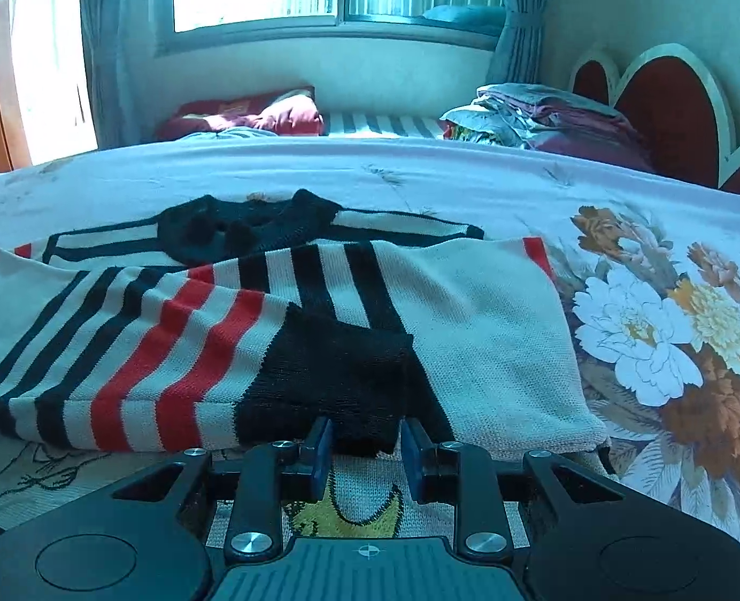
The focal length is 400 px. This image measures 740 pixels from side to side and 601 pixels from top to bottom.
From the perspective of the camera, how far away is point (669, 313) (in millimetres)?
273

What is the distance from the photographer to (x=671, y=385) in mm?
212

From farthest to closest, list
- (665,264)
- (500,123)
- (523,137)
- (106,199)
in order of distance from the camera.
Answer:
(500,123) > (523,137) > (106,199) > (665,264)

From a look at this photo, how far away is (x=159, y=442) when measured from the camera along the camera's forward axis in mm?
161

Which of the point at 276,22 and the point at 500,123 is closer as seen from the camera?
the point at 500,123

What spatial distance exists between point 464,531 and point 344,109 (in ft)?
6.320

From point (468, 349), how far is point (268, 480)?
0.532 ft

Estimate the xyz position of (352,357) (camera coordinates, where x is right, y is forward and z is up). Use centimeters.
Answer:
(-0.9, 20.1, -2.9)

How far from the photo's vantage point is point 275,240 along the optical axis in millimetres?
299

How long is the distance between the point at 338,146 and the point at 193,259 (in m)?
0.265

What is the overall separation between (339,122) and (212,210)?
4.695ft

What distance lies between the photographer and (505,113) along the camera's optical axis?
3.565 feet

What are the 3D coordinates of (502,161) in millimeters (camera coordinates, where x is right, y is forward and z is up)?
(169, 473, 180)

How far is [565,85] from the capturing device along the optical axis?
5.310ft

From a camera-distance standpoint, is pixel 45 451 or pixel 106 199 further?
pixel 106 199

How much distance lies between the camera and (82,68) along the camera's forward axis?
1382 mm

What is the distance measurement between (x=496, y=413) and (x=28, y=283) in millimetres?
365

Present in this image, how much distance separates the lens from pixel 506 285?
25.6 centimetres

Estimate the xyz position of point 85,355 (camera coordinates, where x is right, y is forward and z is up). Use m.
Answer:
(-0.168, 0.191, -0.029)

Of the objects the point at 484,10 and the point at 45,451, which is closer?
the point at 45,451

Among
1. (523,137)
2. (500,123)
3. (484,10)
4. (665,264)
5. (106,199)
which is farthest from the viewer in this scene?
(484,10)

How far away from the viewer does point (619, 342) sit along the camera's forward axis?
245 mm
